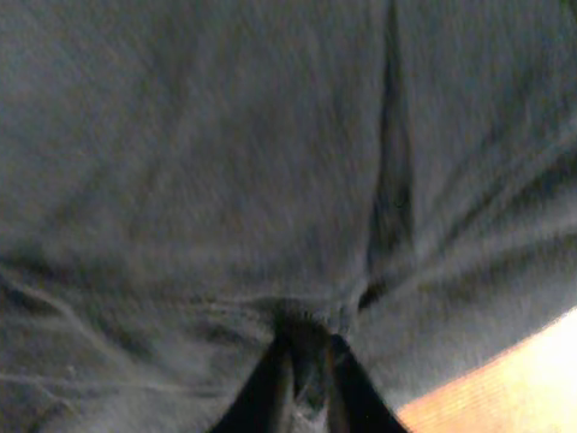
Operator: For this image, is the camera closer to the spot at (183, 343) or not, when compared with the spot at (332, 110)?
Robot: no
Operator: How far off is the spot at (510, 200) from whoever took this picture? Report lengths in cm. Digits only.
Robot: 8.8
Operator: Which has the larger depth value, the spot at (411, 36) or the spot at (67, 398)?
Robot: spot at (67, 398)
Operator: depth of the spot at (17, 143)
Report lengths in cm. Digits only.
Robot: 8.0
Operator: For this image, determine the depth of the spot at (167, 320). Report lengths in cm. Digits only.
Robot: 9.7
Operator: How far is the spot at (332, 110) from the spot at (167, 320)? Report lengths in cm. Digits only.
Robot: 6.3
